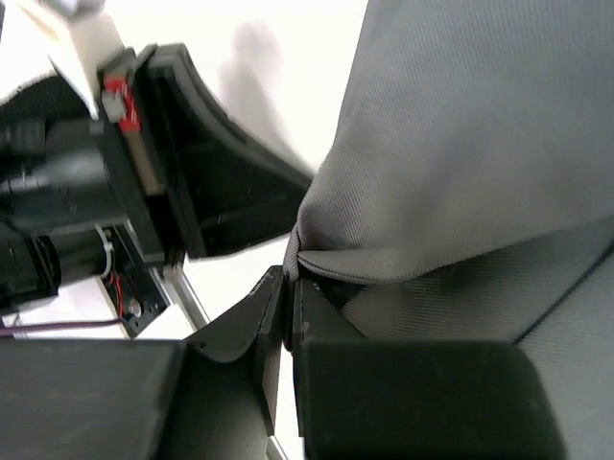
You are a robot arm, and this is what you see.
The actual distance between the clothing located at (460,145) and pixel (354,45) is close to 12.0 cm.
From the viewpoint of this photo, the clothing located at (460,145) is 11.1 cm away.
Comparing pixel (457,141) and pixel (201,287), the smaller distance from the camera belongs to pixel (457,141).
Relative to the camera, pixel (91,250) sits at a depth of 38.2 cm.
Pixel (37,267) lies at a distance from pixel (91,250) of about 5.5 cm.
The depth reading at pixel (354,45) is 20.2 cm.
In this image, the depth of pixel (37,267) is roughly 33.2 cm.
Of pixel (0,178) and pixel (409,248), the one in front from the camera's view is pixel (409,248).
